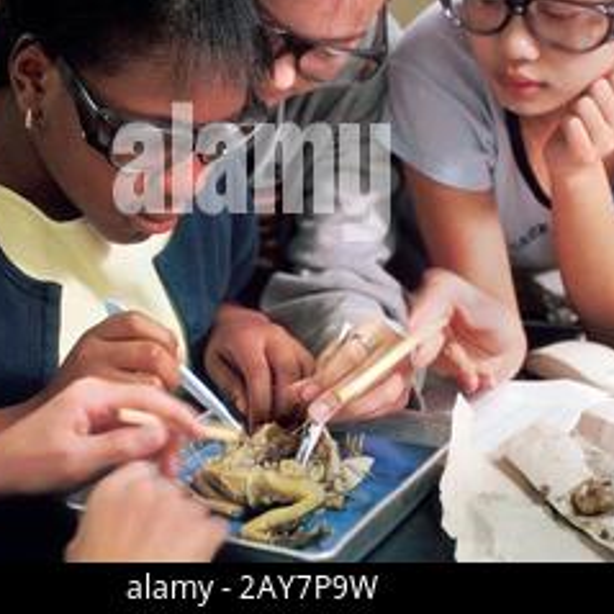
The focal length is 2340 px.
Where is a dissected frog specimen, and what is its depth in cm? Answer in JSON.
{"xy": [281, 484], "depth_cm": 175.4}
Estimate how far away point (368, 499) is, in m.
1.77
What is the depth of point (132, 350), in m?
1.82
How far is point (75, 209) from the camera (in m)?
1.92
